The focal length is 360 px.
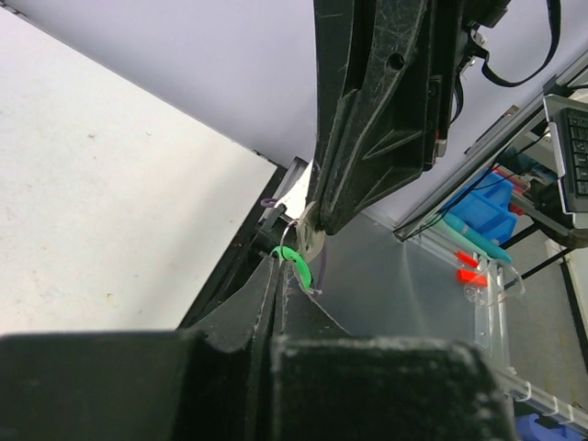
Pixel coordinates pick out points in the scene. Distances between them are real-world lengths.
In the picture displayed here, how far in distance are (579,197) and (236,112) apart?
2.062ft

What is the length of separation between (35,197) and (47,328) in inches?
8.30

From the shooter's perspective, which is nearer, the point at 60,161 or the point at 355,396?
the point at 355,396

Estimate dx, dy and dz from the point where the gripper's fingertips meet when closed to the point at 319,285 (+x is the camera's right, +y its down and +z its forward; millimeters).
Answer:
(54, 93, 508)

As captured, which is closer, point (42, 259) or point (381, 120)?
point (381, 120)

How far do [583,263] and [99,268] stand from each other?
2980 millimetres

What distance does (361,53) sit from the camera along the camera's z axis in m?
0.172

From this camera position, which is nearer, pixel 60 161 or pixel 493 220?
pixel 60 161

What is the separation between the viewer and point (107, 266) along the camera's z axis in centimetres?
53.3

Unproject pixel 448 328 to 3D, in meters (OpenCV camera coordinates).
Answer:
(0.321, 0.212, 0.735)

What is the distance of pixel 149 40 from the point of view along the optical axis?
0.727m

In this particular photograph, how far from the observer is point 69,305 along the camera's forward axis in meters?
0.485

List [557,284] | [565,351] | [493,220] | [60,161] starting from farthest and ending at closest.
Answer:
[557,284] > [565,351] > [493,220] > [60,161]

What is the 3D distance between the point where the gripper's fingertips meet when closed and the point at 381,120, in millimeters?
89

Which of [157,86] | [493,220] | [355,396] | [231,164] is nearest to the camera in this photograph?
[355,396]

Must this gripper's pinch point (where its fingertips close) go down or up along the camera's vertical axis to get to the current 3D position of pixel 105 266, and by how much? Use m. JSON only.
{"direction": "down", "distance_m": 0.046}

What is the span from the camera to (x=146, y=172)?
2.150ft

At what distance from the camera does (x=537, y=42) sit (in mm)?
527

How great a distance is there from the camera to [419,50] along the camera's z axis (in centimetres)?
16.8

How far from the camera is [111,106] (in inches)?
27.91

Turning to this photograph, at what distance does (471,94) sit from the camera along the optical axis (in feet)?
1.986

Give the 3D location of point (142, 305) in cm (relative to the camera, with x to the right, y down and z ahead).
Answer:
(-21.7, 11.7, 52.2)

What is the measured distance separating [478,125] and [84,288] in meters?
0.693

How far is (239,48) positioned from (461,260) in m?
0.685

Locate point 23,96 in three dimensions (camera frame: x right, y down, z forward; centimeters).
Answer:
(-48.3, -23.0, 64.2)

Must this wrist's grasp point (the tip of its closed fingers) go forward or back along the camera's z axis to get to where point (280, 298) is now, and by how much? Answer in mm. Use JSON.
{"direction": "back", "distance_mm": 49}

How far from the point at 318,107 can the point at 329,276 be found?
540mm
